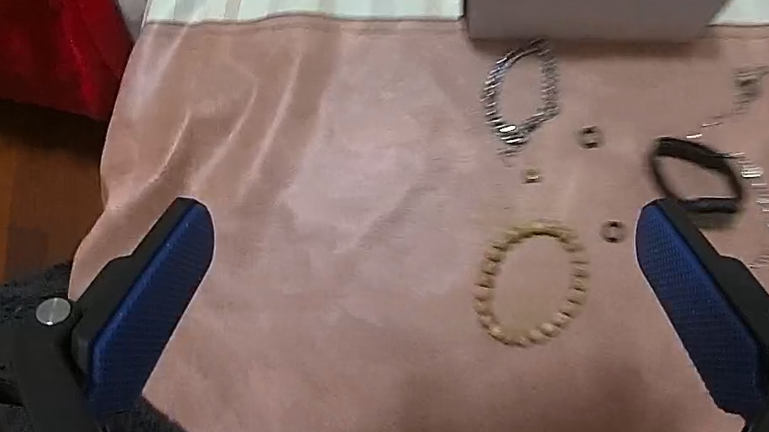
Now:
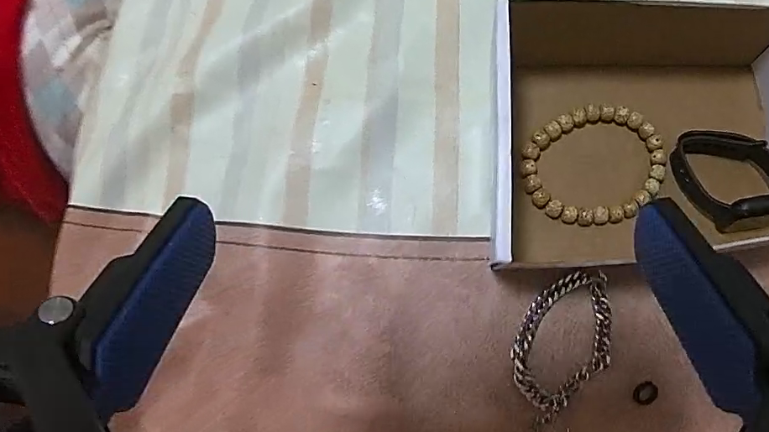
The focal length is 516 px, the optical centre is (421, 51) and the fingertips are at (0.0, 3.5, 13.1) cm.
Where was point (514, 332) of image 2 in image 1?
[484, 82]
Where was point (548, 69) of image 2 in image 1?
out of view
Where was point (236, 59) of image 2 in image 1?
out of view
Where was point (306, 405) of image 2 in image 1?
[325, 143]
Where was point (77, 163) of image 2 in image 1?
out of view
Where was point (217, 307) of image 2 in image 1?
[260, 76]
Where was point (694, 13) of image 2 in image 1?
out of view
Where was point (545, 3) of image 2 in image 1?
out of view
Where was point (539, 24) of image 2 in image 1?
out of view
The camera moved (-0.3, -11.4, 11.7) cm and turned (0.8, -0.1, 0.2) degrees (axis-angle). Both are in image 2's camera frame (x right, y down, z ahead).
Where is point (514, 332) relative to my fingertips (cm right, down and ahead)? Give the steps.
Same point in image 1: (484, 82)
Lens distortion: too large to triangulate
Estimated depth ≈ 22.4 cm
Right of the camera ≈ 4.6 cm
Down from the camera ≈ 13.8 cm
Offset = (right, down, depth) - fingertips = (4.6, 13.8, 22.4) - (0.0, 3.5, 13.1) = (4.6, 10.3, 9.3) cm
Between the fingers? no
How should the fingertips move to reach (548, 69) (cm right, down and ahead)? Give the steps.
Same point in image 1: out of view, so can't triangulate
Estimated depth ≈ 28.4 cm
Right of the camera = (x - centre x) * depth / focal length = (548 - 421) * 28.4 / 516 = 7.0 cm
Down from the camera = (y - centre y) * depth / focal length = (69 - 51) * 28.4 / 516 = 1.0 cm
Offset = (right, down, depth) - fingertips = (7.0, 1.0, 28.4) - (0.0, 3.5, 13.1) = (7.0, -2.5, 15.3) cm
Between the fingers? no
